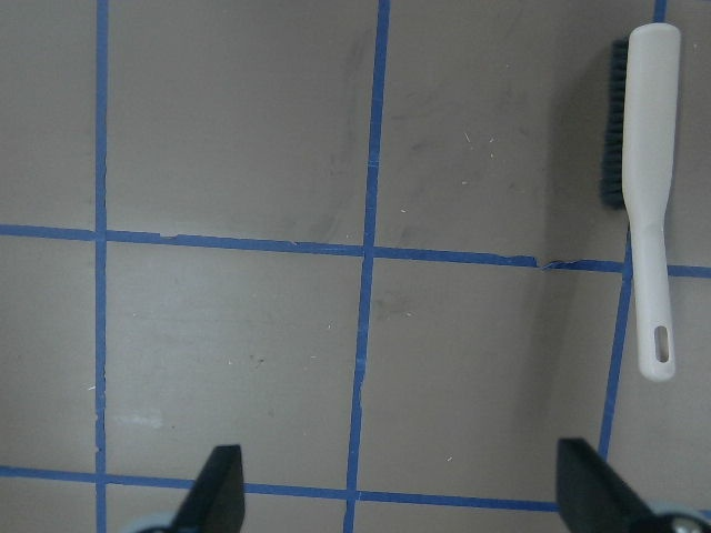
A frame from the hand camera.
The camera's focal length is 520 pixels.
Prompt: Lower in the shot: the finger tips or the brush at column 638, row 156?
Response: In the shot, the finger tips appear lower than the brush at column 638, row 156.

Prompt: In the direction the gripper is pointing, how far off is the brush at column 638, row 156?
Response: 25.7 centimeters along the approach axis.

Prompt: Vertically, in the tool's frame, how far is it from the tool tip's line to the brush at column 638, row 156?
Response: I'd say 12.0 centimeters up.

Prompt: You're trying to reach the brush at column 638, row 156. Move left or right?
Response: For the brush at column 638, row 156, it's right.

